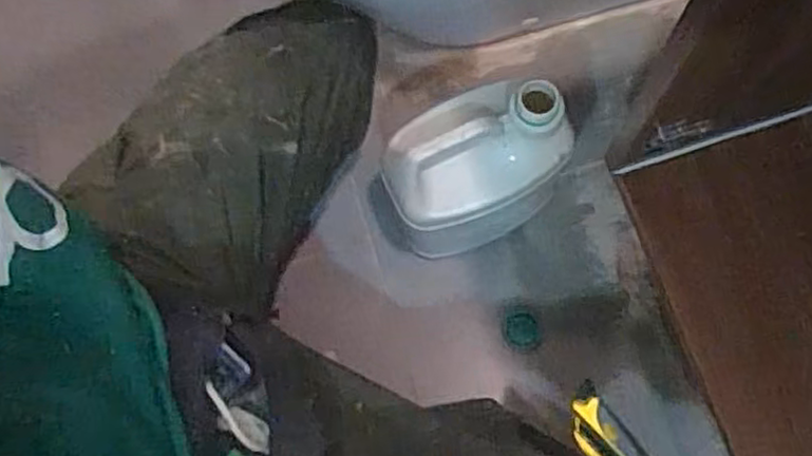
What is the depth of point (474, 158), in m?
0.685
